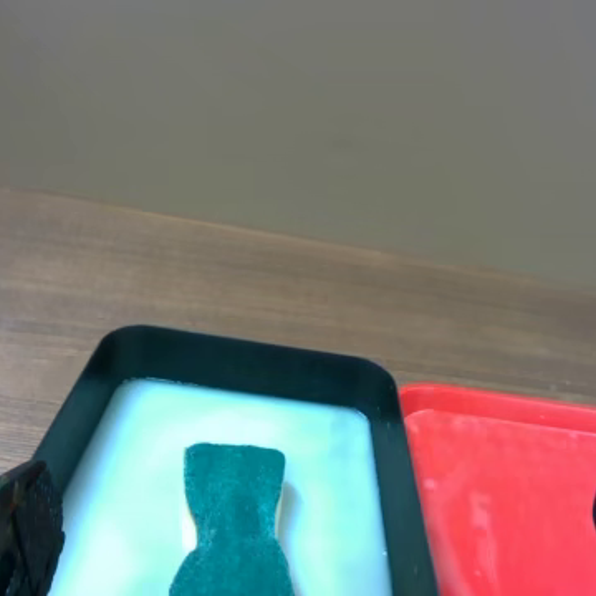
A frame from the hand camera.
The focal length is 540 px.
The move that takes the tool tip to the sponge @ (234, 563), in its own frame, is 1.6 inches to the left, 5.2 inches down and 3.4 inches forward.
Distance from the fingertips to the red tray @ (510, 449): 12.2 inches.
